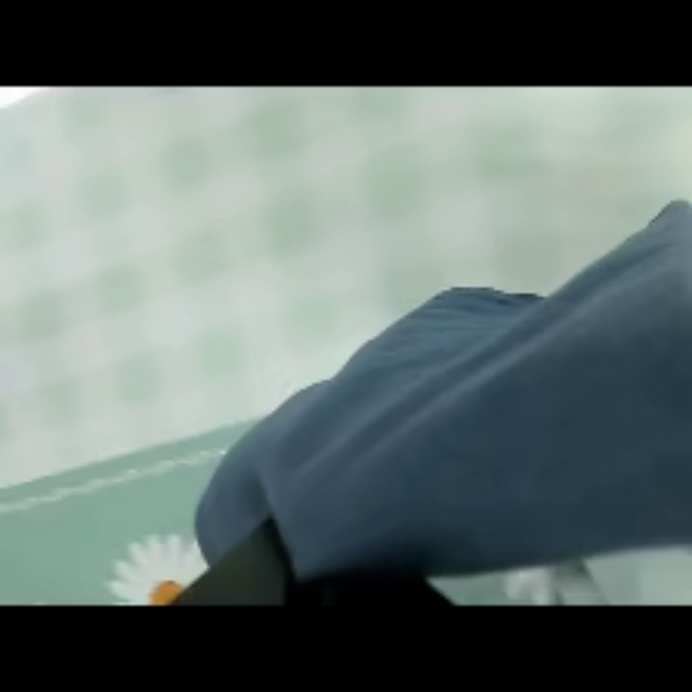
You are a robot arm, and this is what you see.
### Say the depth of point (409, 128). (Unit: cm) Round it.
Depth: 53 cm.

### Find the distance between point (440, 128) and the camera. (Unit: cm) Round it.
Somewhere near 52 cm.

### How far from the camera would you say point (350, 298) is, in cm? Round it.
Close to 55 cm.

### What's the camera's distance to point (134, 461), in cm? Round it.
61 cm from the camera.

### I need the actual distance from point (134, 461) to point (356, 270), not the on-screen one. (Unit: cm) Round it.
Roughly 25 cm.

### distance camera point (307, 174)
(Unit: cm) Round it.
Depth: 55 cm.

